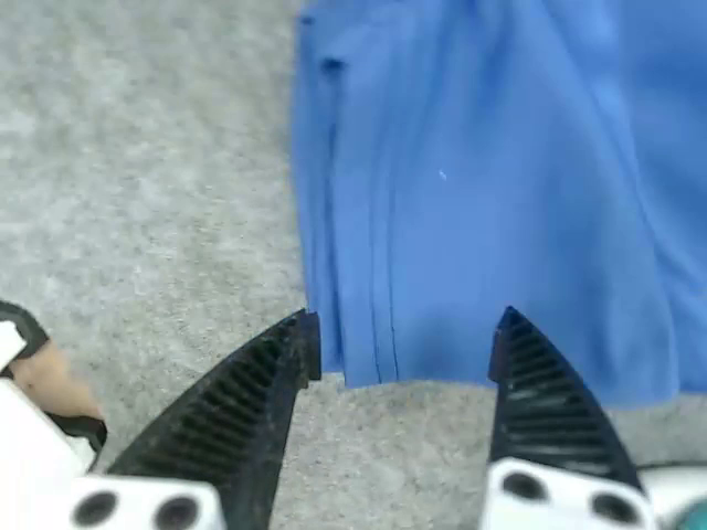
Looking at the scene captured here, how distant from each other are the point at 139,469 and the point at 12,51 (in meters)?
0.113

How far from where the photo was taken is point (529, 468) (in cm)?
7.9

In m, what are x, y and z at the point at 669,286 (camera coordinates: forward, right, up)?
(0.145, 0.089, -0.006)

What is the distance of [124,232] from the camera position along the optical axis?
0.491 ft

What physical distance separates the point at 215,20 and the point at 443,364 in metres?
0.113

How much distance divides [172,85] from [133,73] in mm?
10

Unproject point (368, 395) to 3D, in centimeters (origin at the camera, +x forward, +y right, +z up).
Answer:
(17.1, 0.2, -4.5)

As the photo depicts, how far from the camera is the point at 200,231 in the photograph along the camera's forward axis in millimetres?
147

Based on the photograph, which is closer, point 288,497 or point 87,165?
point 87,165

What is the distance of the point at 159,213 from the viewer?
5.74 inches

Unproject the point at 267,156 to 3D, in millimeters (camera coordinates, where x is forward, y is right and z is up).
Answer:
(136, -26, 30)

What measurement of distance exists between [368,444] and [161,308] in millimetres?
86

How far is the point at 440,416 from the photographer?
172 millimetres

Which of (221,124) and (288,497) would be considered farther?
(288,497)

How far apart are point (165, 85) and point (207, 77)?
1.1 cm

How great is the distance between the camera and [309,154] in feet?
0.429

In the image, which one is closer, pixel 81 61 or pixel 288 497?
pixel 81 61

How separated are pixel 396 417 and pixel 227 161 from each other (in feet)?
0.336

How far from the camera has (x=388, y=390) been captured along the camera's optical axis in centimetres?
16.8

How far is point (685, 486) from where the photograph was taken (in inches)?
6.66

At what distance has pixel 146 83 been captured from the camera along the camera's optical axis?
12.9 cm
